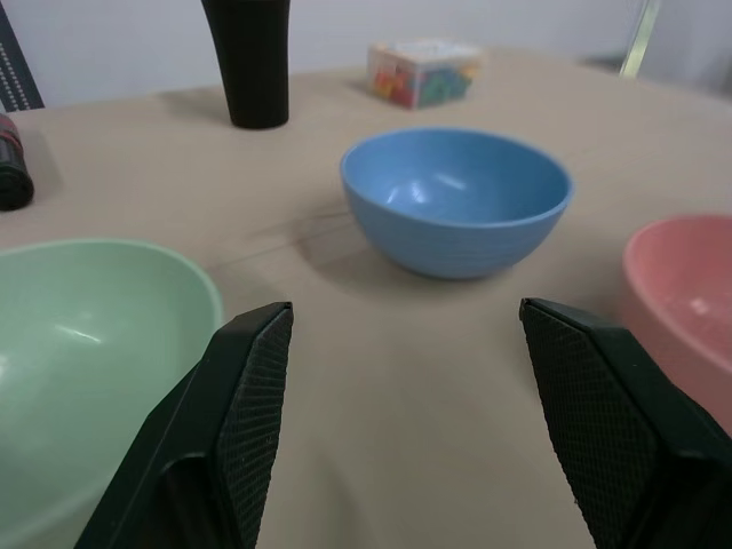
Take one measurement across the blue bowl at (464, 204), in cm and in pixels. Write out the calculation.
Actual size ≈ 11.2 cm
Endpoints: (348, 204), (567, 204)
Size in pixels = 567 - 348 = 219 px
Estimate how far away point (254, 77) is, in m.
0.434
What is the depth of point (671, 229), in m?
0.228
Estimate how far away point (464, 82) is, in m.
0.553
